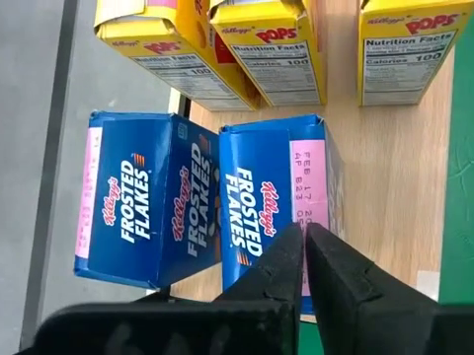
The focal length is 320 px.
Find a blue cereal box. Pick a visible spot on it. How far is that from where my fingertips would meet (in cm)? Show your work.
Where the fingertips would meet: pixel (305, 236), depth ~ 11.0 cm
Blue cereal box: pixel (148, 231), depth ~ 12.6 cm
Ahead = object depth - fingertip depth = 12.6 - 11.0 = 1.6 cm
Right of the fingertips ~ -6.0 cm
Down from the fingertips ~ 0.1 cm
Straight-line distance = sqrt(ahead**2 + right**2 + down**2) = sqrt(1.6**2 + (-6.0)**2 + 0.1**2) = 6.2 cm
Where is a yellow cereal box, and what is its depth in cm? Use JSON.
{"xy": [271, 33], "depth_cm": 13.4}
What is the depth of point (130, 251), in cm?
12.6
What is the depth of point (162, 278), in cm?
12.9
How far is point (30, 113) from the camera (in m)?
1.38
